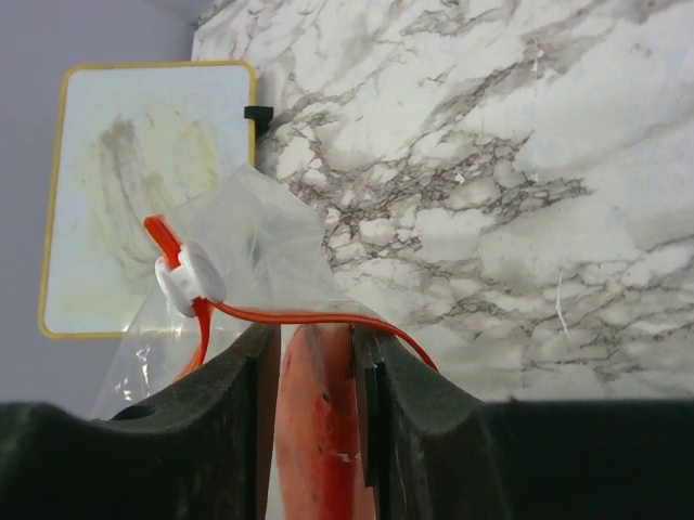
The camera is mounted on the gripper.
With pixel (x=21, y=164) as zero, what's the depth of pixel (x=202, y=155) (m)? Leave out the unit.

-0.080

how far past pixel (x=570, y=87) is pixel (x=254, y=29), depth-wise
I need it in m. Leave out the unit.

0.280

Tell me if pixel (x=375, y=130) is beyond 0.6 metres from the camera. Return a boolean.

False

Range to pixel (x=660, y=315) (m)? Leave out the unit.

0.244

